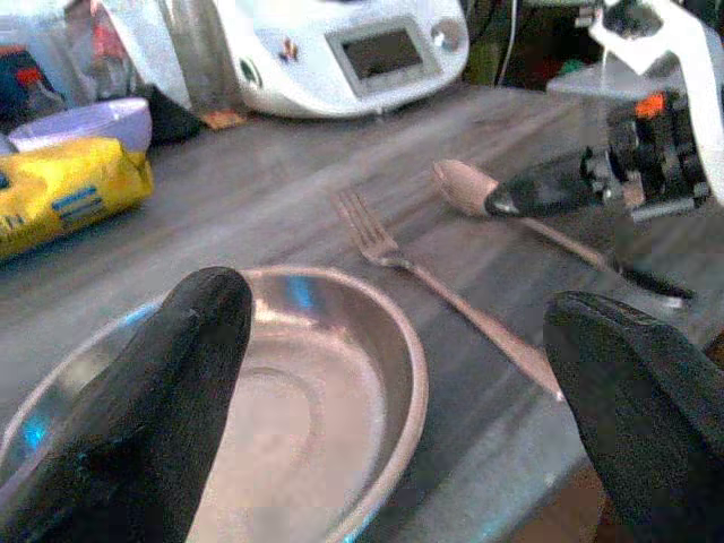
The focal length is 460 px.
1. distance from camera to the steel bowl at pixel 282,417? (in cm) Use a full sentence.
The steel bowl at pixel 282,417 is at a depth of 18.7 cm.
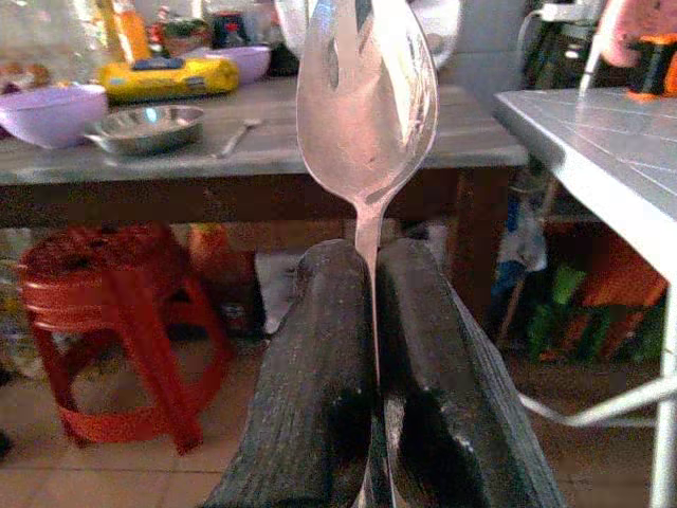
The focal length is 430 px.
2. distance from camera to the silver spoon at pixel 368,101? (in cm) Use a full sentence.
The silver spoon at pixel 368,101 is at a depth of 12.1 cm.
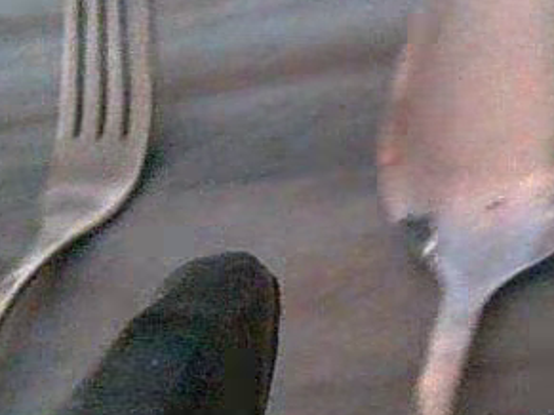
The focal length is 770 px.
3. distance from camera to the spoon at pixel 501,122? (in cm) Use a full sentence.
The spoon at pixel 501,122 is at a depth of 11.4 cm.
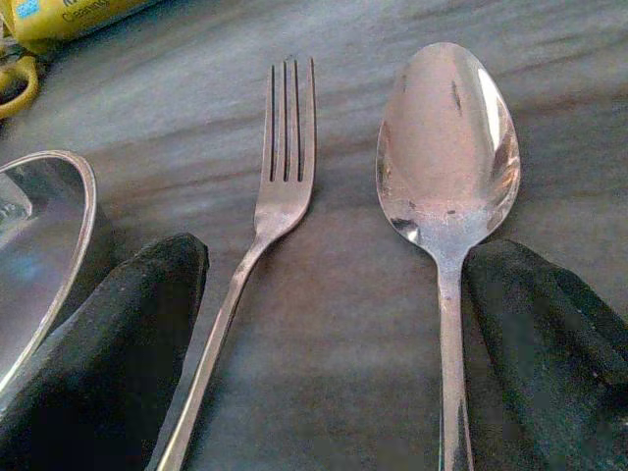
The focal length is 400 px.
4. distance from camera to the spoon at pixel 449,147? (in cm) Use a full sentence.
The spoon at pixel 449,147 is at a depth of 10.4 cm.
